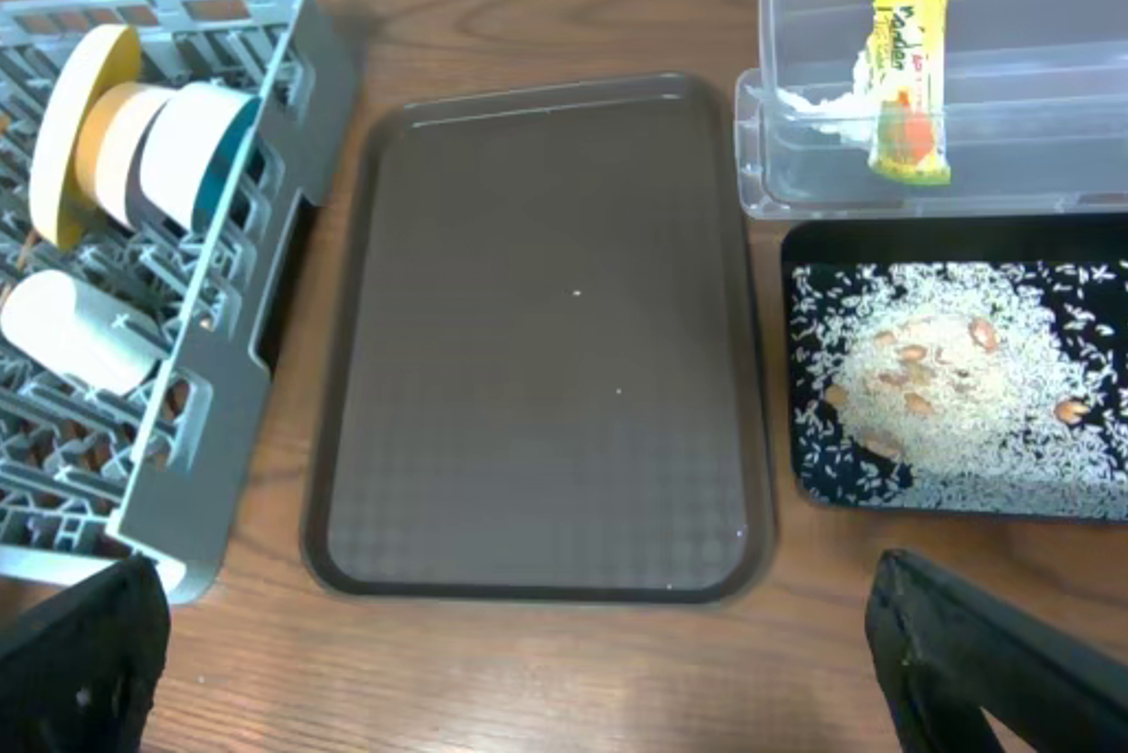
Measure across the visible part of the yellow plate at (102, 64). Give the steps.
Real span ≈ 16.6 cm
Edge pixels: (44, 238), (113, 25)
Span in pixels = sqrt((113 - 44)^2 + (238 - 25)^2) = 224 px
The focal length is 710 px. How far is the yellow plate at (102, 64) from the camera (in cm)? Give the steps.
Distance from the camera = focal length * real span / span in pixels = 710 * 16.6 / 224 = 52.6 cm
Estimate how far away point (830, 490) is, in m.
0.42
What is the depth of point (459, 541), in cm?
46.3
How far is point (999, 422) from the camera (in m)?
0.42
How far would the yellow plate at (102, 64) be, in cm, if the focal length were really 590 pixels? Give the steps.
Distance from the camera = focal length * real span / span in pixels = 590 * 16.6 / 224 = 43.7 cm
